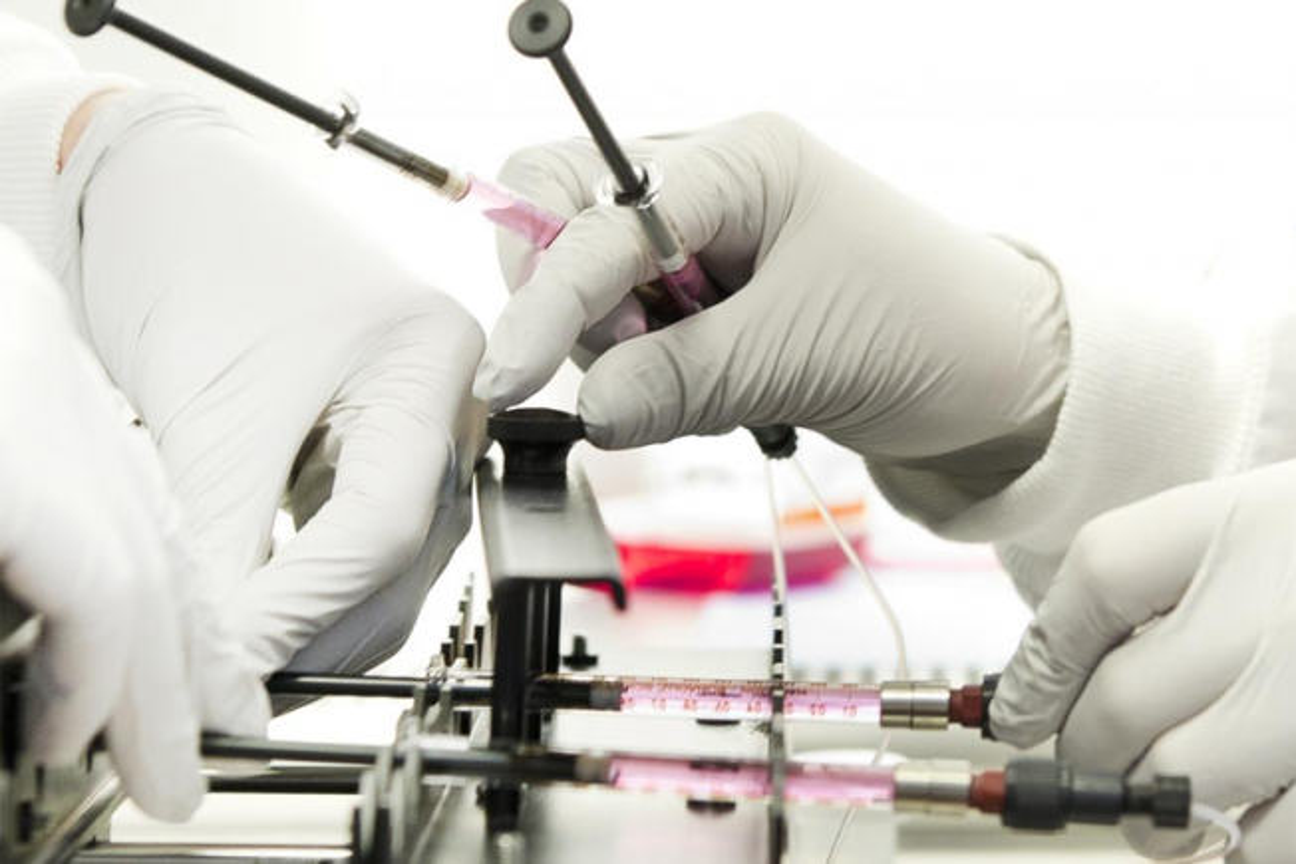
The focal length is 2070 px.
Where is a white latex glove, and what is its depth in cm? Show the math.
Location: (792, 306)
Edges: (501, 259), (1066, 350)
Span in pixels = √((1066 − 501)² + (350 − 259)²) = 572 px
True span ≈ 15.7 cm
Depth = focal length × true span / span in pixels = 2070 × 15.7 / 572 = 56.8 cm
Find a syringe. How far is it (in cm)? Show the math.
Location: (684, 694)
Edges: (267, 682), (982, 706)
Span in pixels = √((982 − 267)² + (706 − 682)²) = 715 px
True span ≈ 15.2 cm
Depth = focal length × true span / span in pixels = 2070 × 15.2 / 715 = 44.0 cm
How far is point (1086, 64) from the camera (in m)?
0.769
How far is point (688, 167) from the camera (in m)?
0.560
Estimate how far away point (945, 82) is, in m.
0.775
